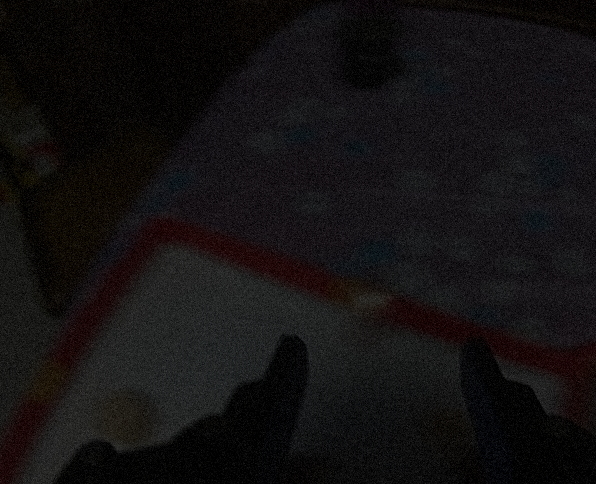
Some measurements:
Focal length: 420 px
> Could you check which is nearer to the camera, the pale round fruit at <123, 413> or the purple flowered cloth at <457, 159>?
The pale round fruit
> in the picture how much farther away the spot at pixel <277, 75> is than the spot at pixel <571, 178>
About 13.7 centimetres
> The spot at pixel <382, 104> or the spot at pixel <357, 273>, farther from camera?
The spot at pixel <382, 104>
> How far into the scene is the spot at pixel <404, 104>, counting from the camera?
About 36.5 centimetres
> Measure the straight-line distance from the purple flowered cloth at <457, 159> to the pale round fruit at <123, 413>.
About 28.7 centimetres
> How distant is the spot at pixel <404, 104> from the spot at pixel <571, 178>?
About 16.5 centimetres
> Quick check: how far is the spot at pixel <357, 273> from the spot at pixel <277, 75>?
About 25.9 centimetres
